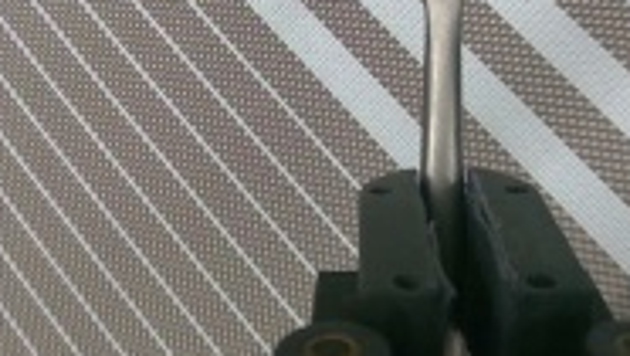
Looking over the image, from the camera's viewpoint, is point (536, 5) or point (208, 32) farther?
point (208, 32)

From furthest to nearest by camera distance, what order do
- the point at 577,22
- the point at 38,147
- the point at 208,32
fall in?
the point at 38,147 > the point at 208,32 > the point at 577,22

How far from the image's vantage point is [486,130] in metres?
0.18

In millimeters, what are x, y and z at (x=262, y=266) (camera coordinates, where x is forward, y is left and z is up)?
(209, 14, -25)

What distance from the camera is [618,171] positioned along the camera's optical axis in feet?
0.56

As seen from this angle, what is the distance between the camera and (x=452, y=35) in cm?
8.7

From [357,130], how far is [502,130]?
39mm

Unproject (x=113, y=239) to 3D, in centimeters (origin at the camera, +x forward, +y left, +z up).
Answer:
(23.0, 6.0, -1.9)

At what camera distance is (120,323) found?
22.8 centimetres

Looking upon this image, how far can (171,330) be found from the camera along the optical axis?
0.22 m

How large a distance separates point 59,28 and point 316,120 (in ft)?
0.31

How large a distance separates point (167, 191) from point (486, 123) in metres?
0.10

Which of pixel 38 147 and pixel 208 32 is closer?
pixel 208 32

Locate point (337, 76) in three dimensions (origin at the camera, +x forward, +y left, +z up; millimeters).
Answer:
(201, -7, 28)

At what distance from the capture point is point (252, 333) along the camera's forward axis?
0.21 m

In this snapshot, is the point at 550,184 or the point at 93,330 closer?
the point at 550,184

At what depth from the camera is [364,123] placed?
0.648 feet

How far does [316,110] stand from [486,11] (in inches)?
2.06

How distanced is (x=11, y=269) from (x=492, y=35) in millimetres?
168

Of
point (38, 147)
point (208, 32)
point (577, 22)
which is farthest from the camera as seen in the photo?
point (38, 147)

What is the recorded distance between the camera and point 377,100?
0.643 ft

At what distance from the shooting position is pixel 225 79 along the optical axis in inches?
8.45

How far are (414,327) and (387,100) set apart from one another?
0.13 metres
